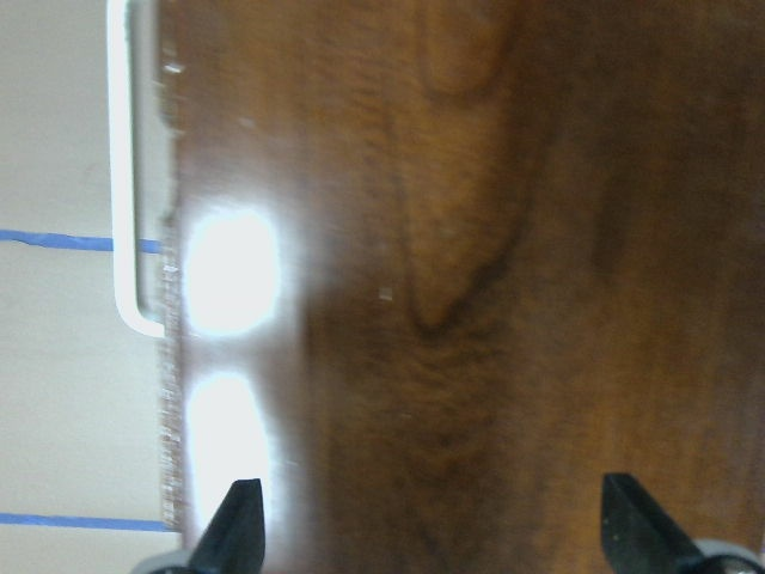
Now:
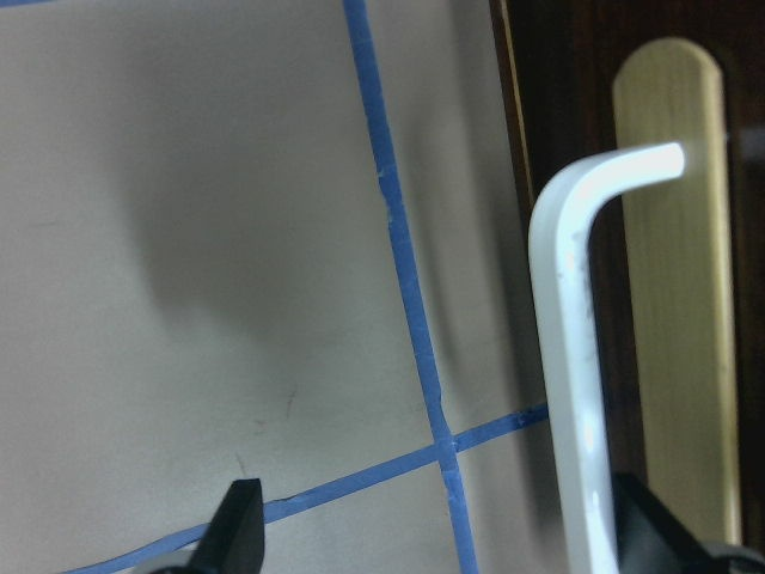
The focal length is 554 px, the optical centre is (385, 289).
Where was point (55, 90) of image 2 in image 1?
out of view
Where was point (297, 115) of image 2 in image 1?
out of view
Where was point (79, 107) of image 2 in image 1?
out of view
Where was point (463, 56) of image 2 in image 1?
out of view
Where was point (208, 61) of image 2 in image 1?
out of view
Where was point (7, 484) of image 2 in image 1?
out of view
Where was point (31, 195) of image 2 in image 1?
out of view
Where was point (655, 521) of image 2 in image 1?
on the gripper
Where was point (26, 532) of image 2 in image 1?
out of view
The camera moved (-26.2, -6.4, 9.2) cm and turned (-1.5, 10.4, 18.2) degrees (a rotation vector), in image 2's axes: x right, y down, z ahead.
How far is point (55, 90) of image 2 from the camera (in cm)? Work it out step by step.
Same point in image 1: out of view, so can't triangulate
Depth ≈ 21.8 cm
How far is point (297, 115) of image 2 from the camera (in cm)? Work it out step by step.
Same point in image 1: out of view, so can't triangulate
Depth ≈ 24.4 cm
